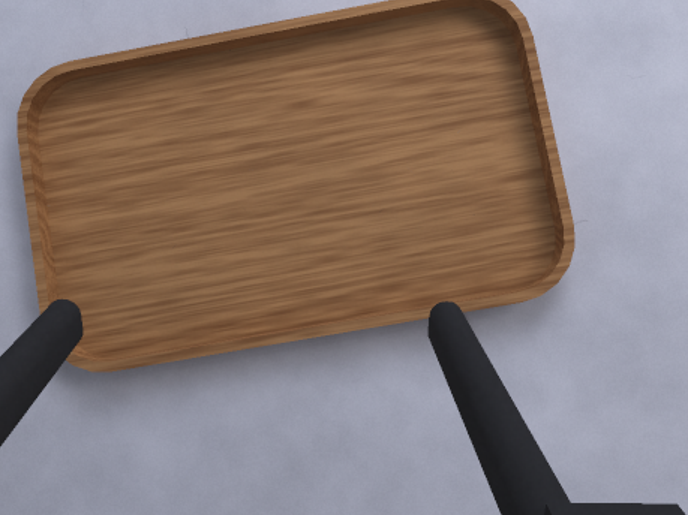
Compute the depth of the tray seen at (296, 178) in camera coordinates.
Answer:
About 26.0 centimeters.
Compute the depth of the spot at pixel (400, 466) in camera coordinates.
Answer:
About 26.0 centimeters.
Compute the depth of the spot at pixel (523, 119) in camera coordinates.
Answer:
About 26.0 centimeters.
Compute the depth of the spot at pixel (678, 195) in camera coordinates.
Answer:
About 26.3 centimeters.
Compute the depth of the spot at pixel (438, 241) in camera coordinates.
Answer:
About 25.9 centimeters.
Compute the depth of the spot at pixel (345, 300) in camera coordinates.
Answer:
About 25.9 centimeters.
